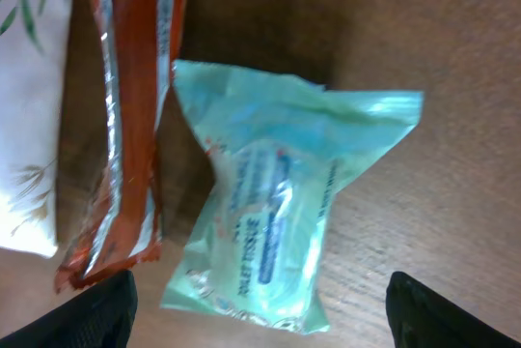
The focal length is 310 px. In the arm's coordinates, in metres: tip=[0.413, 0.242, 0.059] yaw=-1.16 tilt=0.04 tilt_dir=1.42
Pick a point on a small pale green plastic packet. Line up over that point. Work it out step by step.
Small pale green plastic packet: at (293, 136)
Where the gripper would land: (260, 258)
Error right in the picture ≈ 0.010 m
Error up in the picture ≈ 0.039 m
Picture right, in the arm's axes = (cos(yaw), sin(yaw)) = (cos(-1.16), sin(-1.16)) = (0.399, -0.917)
Picture up, in the arm's axes = (-sin(yaw), cos(yaw)) = (0.917, 0.399)
Move = error right × picture right + error up × picture up = 0.010 × (0.399, -0.917) + 0.039 × (0.917, 0.399) = (0.040, 0.006) m
New position = tip + move = (0.413, 0.242) + (0.040, 0.006) = (0.453, 0.248) m
Distance to move = √(0.040² + 0.006²) = 0.040 m
Lined up before moving (within 0.02 m)? 0.040 ≥ 0.02, so no
